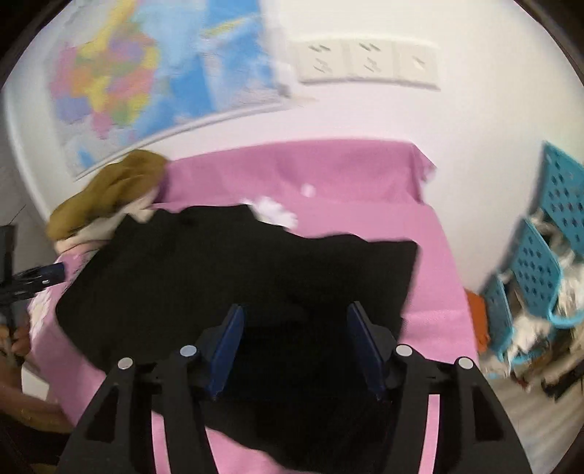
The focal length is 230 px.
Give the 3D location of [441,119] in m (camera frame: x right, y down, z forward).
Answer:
(0.278, -0.244, 0.296)

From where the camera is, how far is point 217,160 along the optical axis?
0.432m

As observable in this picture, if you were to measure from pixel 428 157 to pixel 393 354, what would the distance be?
43.0 cm

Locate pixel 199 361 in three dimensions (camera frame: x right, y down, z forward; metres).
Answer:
(-0.034, 0.040, 0.070)

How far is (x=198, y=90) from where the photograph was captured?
0.331 metres

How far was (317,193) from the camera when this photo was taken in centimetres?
41.5

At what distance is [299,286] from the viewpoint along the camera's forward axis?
0.180m

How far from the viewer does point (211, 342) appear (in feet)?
0.270

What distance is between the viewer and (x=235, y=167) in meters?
0.431

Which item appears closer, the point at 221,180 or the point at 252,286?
the point at 252,286

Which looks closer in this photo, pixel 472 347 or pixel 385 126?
pixel 472 347

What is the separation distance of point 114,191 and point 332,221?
43.5 centimetres

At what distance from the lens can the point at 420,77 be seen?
0.833 feet

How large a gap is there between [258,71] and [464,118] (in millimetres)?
393

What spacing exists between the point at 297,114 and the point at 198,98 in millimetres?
203

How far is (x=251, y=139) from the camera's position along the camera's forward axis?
0.404m

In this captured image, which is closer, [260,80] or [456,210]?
[260,80]

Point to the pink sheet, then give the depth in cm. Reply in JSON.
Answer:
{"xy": [328, 175], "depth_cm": 40.0}
